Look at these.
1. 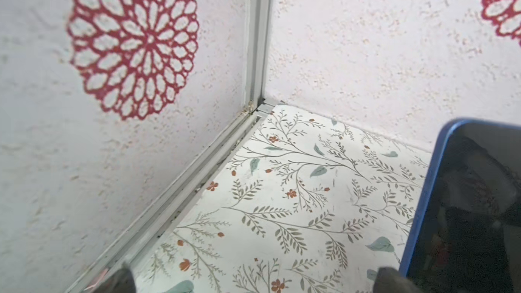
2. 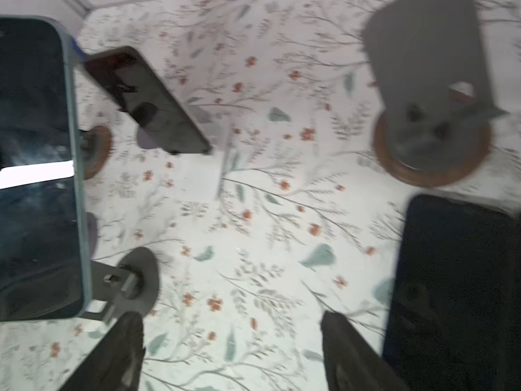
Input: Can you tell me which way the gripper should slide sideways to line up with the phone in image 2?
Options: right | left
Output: left
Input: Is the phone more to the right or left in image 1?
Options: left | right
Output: right
